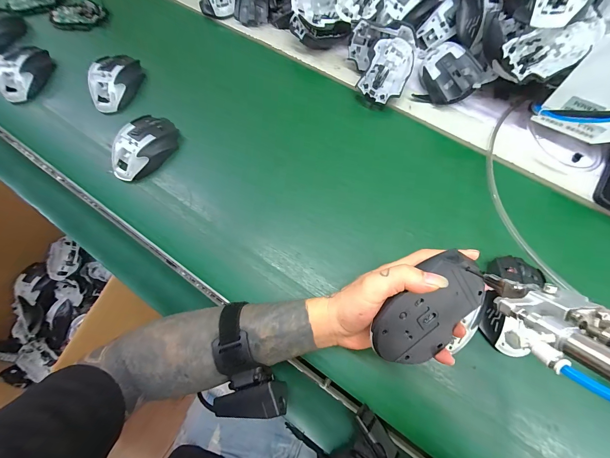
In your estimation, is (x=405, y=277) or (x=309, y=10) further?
(x=309, y=10)

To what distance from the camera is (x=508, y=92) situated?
444 mm

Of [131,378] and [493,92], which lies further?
[493,92]

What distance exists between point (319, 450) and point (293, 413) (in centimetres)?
4.5

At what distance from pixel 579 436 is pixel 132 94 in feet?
2.566

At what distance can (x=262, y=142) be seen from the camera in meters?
0.441

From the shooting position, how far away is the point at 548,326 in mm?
138

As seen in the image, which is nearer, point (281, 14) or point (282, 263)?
point (282, 263)

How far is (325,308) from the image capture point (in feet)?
0.852

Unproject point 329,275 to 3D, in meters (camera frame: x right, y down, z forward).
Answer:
(0.033, 0.063, 0.363)

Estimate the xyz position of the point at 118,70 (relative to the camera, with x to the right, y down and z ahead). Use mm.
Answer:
(-318, -270, 453)

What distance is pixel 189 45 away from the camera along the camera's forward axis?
0.513 metres

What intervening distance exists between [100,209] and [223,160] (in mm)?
207

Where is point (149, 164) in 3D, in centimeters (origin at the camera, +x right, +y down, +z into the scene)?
(-24.2, -10.1, 41.3)

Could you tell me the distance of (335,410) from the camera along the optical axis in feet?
0.987

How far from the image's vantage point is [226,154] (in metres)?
0.428

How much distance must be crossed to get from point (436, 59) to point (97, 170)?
57.7 centimetres

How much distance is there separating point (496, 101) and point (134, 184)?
0.607 metres

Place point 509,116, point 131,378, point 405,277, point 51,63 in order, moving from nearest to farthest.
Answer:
point 405,277
point 131,378
point 509,116
point 51,63

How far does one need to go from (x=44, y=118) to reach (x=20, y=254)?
1.563 feet

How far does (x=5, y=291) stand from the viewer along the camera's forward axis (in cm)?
75.4

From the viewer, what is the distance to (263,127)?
45.4cm

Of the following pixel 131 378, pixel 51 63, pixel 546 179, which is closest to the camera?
pixel 131 378
